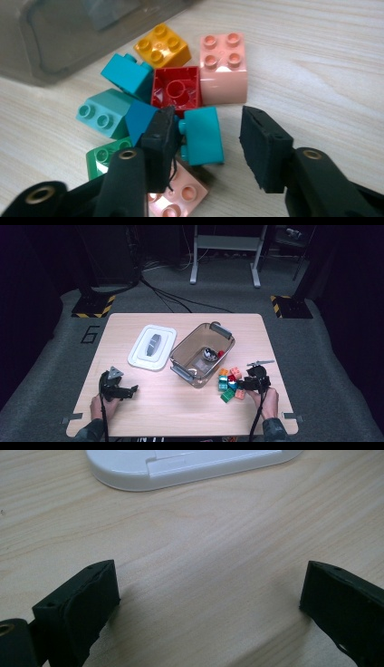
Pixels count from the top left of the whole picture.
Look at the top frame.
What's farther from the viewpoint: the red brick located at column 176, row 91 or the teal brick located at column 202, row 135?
red brick
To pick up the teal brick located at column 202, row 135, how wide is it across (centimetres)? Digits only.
2.0
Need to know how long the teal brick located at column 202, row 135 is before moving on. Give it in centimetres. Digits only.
3.1
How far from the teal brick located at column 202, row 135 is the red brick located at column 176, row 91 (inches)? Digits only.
1.7
